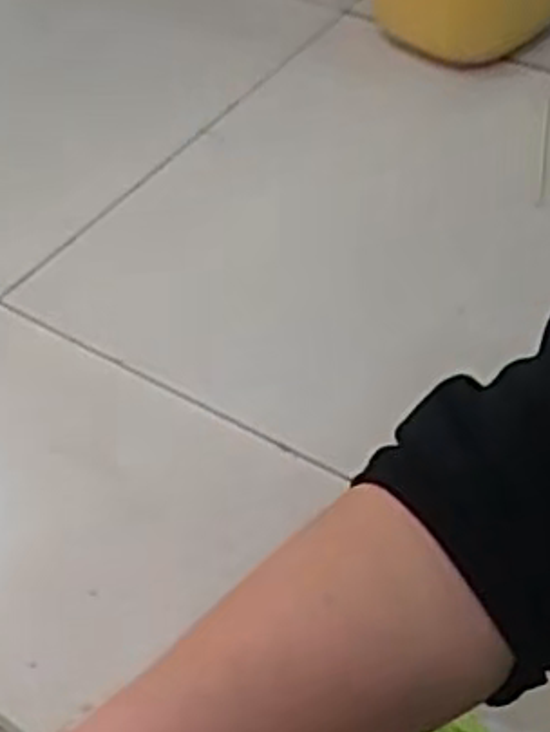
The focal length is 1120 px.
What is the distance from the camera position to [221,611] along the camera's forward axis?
328 millimetres

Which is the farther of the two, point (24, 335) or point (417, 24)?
point (417, 24)

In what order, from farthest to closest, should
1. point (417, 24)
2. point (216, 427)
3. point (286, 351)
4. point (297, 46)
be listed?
point (297, 46) → point (417, 24) → point (286, 351) → point (216, 427)

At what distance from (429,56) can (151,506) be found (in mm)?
595

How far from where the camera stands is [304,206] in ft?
3.912

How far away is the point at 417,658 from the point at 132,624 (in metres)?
0.527

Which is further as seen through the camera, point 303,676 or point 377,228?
point 377,228

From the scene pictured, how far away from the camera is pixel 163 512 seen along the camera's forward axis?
0.909 meters

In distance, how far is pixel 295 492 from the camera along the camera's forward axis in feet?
2.987

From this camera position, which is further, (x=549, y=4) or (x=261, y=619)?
(x=549, y=4)

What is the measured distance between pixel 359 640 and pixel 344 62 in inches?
41.20

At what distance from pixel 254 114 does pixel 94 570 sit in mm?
570

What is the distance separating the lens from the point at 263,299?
45.12 inches

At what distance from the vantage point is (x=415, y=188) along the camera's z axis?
4.090 ft

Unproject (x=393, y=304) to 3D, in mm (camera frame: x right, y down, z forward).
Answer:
(112, -55, 1092)

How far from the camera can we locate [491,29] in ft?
4.090

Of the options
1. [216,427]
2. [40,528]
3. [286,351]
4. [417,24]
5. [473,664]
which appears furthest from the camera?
[417,24]

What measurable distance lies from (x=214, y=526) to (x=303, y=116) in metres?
0.508

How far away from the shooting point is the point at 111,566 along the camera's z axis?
0.869 metres

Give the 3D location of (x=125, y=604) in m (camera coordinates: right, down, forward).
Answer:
(-0.116, 0.184, 0.847)

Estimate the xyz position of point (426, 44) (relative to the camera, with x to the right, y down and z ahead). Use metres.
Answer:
(0.153, -0.322, 1.222)

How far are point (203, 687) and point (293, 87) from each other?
1.032m

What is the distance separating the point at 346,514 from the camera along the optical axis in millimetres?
356
